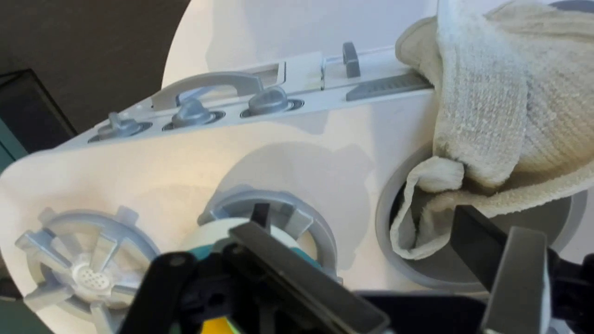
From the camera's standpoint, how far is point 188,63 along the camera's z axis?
0.685 metres

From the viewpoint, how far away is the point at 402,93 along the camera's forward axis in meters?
0.249

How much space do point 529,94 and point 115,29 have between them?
1.472 meters

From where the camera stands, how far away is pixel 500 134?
9.16 inches

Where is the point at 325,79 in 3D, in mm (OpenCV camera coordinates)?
(30, -99, 376)

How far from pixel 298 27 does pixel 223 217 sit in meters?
0.479

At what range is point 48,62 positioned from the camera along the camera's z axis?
1.390 m

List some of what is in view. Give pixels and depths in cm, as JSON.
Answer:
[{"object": "sink", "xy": [442, 268], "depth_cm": 31.0}, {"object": "towel", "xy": [491, 106], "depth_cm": 22.8}]

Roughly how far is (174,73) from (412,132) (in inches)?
22.79

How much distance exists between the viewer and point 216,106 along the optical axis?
0.350 metres

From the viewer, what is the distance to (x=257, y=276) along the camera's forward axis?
9.7cm

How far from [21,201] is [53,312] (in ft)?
0.419

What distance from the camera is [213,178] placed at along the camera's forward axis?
0.932 ft

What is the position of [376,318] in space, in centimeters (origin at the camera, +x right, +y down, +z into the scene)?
(1.6, 3.2, 7.2)

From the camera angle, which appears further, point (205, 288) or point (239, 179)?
point (239, 179)

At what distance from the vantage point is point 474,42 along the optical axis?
236mm

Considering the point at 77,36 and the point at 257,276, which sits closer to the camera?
the point at 257,276

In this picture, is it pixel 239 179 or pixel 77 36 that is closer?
pixel 239 179
